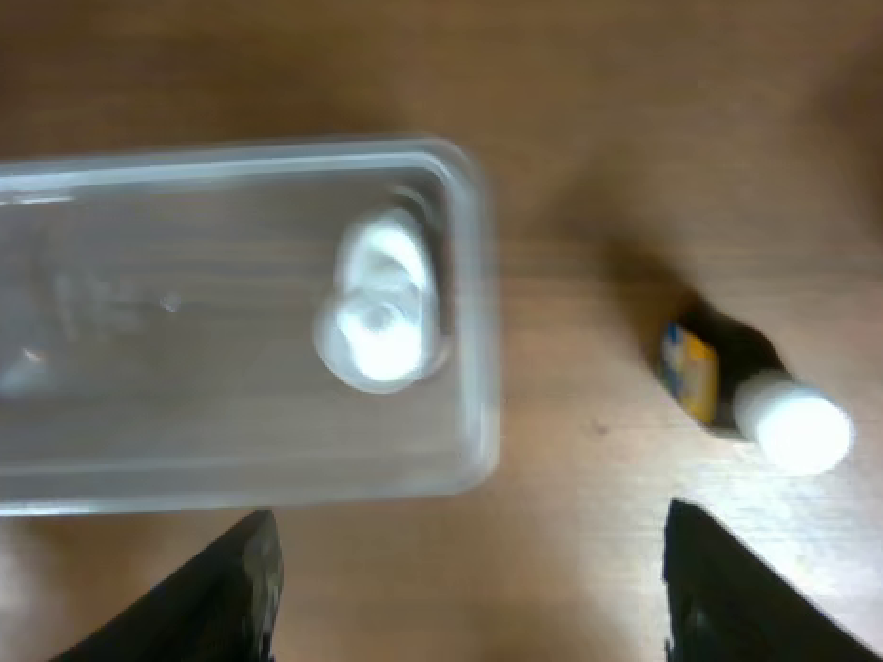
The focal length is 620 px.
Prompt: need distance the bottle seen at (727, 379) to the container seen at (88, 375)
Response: It's about 0.323 metres.

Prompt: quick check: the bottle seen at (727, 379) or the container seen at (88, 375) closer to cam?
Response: Closer: the bottle

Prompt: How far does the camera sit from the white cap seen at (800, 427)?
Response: Looks like 0.220 metres.

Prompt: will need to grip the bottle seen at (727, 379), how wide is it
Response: Around 0.039 metres across.

